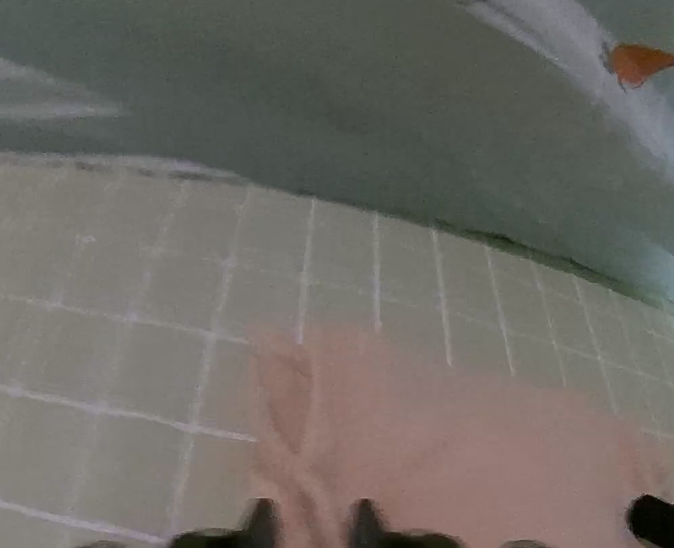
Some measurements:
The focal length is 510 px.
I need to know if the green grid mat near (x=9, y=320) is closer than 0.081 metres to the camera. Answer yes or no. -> No
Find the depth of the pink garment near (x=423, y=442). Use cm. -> The pink garment near (x=423, y=442) sits about 19.5 centimetres away.
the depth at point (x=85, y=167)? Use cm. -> I'd say 25.6 centimetres.
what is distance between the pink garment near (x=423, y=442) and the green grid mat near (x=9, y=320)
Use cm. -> They're about 18.2 centimetres apart.
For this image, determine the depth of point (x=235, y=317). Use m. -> Somewhere near 0.214 metres.
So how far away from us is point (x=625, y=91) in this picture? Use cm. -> Somewhere near 21.9 centimetres.
